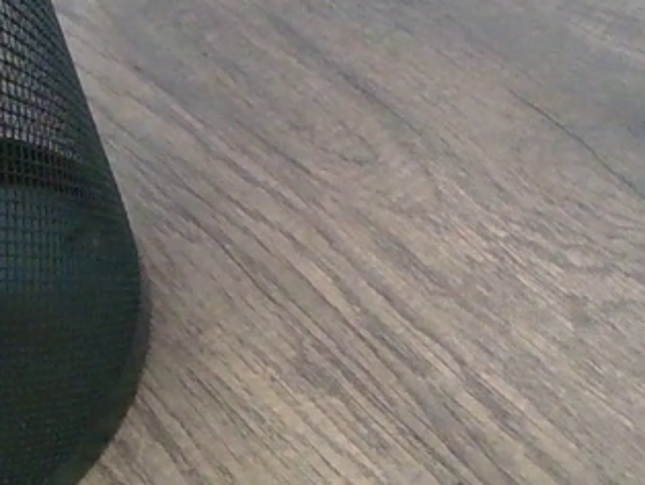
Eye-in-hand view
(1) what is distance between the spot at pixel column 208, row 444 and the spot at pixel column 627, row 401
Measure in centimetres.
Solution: ~14.1 cm
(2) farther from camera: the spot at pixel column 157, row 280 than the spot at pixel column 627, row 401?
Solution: Yes
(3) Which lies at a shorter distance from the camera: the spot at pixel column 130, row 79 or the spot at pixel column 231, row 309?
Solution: The spot at pixel column 231, row 309
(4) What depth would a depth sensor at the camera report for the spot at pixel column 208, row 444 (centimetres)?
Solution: ~26.9 cm
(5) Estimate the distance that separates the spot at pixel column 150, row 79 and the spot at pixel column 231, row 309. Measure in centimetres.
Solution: ~13.7 cm
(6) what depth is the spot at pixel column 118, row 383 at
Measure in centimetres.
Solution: ~27.5 cm
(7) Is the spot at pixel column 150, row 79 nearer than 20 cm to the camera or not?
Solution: No
